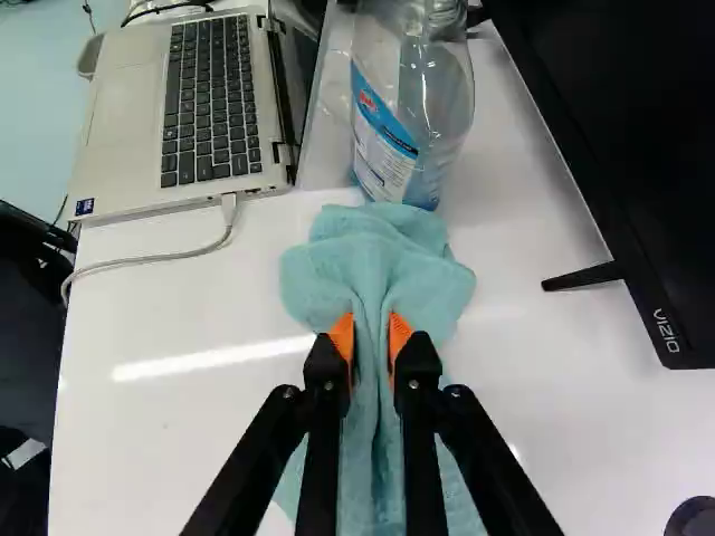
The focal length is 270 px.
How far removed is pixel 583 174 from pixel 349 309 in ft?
0.822

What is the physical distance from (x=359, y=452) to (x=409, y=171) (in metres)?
0.185

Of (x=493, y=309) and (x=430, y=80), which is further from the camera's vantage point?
(x=493, y=309)

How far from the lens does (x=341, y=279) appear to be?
0.598ft

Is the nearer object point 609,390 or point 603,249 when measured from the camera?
point 609,390

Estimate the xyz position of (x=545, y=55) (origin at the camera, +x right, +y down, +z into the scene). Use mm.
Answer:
(178, -224, 260)

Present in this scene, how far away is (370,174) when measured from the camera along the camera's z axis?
0.775 feet

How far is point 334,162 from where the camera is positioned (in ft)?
0.987

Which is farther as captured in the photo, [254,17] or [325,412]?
[254,17]

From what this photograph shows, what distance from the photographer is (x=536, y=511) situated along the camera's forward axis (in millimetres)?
78

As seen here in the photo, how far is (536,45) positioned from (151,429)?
50.5cm

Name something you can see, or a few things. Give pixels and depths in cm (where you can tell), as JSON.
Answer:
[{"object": "open laptop", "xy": [123, 112], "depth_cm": 29.9}, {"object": "black monitor", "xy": [626, 145], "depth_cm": 20.5}, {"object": "clear plastic bottle", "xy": [442, 95]}, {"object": "round black disc", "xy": [693, 522]}, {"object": "green towel", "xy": [385, 268], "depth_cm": 17.8}, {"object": "pale cable", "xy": [168, 259]}]

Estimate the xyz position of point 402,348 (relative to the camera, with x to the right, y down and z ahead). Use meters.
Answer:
(0.017, 0.035, 0.132)

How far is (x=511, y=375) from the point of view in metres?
0.231

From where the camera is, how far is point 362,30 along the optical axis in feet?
0.542

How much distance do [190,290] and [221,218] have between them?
0.260 feet

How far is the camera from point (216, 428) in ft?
0.693

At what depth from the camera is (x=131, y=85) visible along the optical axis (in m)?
0.313
